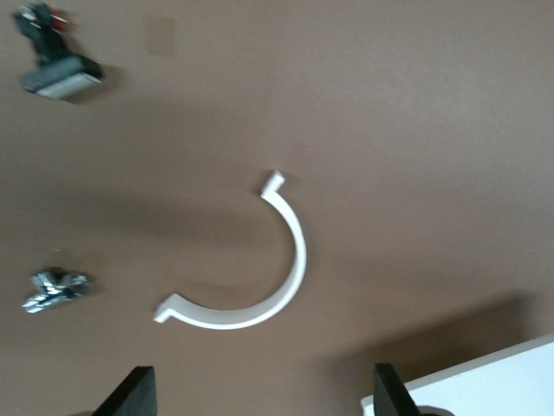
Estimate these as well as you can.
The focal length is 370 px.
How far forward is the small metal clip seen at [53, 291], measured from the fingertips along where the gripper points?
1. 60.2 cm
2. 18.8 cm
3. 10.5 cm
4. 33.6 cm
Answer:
2
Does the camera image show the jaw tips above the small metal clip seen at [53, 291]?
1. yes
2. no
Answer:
2
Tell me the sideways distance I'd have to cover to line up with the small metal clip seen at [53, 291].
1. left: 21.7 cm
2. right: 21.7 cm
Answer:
1
